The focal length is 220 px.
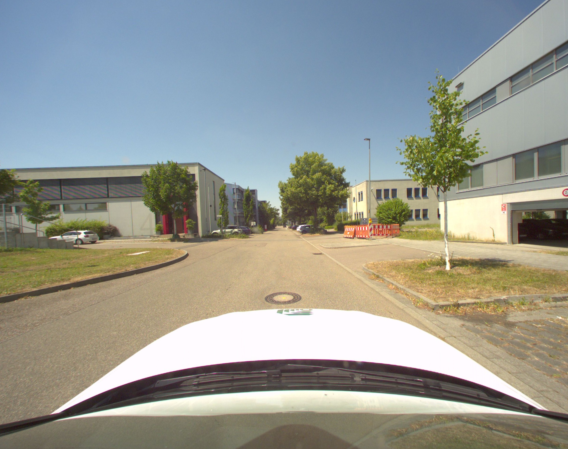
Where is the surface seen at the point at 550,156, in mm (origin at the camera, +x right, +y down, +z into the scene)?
(14529, -3661, 11464)

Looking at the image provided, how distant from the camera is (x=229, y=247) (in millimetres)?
16259

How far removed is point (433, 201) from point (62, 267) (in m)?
41.5

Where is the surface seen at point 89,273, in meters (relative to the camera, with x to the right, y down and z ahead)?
(-5.78, 1.46, 6.79)

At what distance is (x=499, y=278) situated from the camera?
4.80 meters

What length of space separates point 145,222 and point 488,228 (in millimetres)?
35349

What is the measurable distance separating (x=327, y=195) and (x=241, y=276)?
2181 cm

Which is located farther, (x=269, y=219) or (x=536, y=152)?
(x=269, y=219)

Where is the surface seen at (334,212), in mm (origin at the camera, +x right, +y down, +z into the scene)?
(9296, -2110, 39910)

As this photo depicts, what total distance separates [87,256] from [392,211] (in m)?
23.6

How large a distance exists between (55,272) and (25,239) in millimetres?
8178

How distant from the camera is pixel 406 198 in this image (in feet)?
113

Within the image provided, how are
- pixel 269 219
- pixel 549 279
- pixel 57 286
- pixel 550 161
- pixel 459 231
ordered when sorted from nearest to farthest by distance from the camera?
pixel 549 279
pixel 57 286
pixel 550 161
pixel 459 231
pixel 269 219

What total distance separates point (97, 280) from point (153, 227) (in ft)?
83.8

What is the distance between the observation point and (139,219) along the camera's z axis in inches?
1147

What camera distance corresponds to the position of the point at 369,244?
14235mm

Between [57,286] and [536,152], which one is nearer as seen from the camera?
[57,286]

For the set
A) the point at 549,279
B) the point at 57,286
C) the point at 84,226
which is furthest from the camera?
the point at 84,226

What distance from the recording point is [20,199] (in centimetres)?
1545

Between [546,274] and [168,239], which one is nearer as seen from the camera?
[546,274]

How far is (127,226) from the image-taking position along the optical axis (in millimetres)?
29223

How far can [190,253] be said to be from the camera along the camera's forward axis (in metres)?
13.1

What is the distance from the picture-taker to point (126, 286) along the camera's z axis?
5998 mm
